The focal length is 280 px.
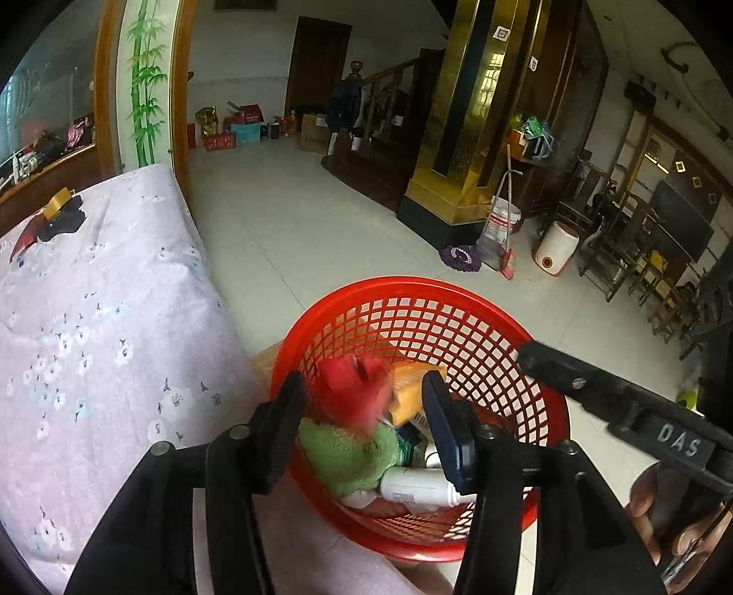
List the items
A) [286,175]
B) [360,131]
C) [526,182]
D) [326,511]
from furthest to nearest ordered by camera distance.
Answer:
[360,131]
[286,175]
[526,182]
[326,511]

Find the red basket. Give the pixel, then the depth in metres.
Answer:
(486, 316), 0.229 metres

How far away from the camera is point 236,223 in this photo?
5.629 feet

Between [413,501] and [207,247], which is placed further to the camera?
[207,247]

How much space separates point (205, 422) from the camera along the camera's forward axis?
0.14 metres

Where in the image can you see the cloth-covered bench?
(101, 321)

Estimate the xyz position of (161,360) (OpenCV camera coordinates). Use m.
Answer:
(-0.145, 0.040, 0.160)

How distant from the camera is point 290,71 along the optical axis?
3.08 metres

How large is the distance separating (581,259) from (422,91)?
258.5 centimetres

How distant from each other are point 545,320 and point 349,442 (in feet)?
6.05

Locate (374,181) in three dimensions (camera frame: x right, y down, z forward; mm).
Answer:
(84, -1056, 2247)

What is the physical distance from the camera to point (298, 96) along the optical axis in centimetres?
343.4

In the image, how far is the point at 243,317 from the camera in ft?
3.90

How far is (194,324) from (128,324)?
2.73 inches

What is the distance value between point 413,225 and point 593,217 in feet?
6.67

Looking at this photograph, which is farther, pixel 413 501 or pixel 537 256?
pixel 537 256

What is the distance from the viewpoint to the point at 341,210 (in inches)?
79.93

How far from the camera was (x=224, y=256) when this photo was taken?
1.46 meters

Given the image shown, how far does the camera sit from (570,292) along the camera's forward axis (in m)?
1.89
